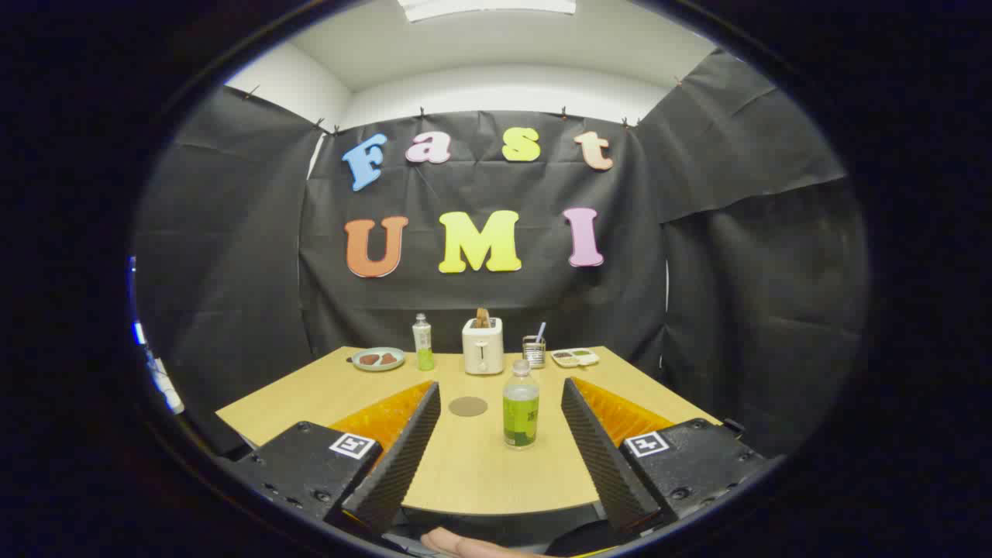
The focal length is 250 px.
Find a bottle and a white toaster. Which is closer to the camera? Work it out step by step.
Bottle: pixel (521, 384), depth ~ 36.2 cm
White toaster: pixel (480, 338), depth ~ 72.7 cm
Compare the depths: 36.2 < 72.7
Closer: bottle
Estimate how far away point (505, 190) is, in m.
1.036
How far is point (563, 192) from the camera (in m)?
1.034
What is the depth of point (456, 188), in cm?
102.7
